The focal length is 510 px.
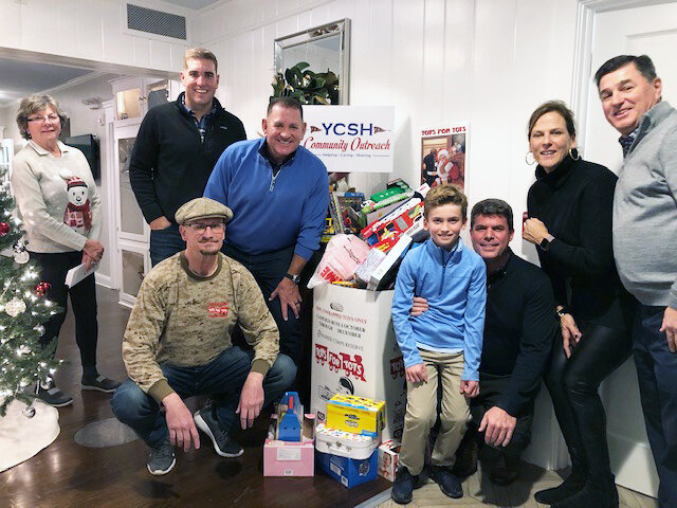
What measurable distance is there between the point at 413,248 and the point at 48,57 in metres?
3.05

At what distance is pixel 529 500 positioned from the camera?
79.0 inches

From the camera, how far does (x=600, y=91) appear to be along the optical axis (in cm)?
170

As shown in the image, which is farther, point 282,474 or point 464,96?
point 464,96

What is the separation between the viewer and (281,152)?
2312 mm

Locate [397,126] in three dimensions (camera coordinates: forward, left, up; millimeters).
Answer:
(2859, -331, 719)

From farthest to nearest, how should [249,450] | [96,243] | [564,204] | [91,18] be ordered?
[91,18] > [96,243] > [249,450] > [564,204]

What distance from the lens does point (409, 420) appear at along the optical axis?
77.0 inches

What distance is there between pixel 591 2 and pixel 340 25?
153cm

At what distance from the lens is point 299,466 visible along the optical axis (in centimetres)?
211

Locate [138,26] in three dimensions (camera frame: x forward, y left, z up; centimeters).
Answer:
(391, 155, 175)

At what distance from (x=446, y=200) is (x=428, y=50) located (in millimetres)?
1100

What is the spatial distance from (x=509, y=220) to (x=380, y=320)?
2.15 feet

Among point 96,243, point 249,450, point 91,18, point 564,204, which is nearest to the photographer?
point 564,204

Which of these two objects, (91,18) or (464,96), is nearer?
(464,96)

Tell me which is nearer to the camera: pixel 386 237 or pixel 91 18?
pixel 386 237

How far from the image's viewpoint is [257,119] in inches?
152

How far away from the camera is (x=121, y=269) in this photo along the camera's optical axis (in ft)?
18.1

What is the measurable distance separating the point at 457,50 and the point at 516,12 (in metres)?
0.34

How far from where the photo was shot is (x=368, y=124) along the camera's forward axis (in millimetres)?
2635

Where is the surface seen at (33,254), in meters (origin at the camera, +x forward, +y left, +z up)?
(2.71, 1.63, 0.00)

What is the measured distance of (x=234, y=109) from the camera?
4117 millimetres

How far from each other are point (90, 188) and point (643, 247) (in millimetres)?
2733
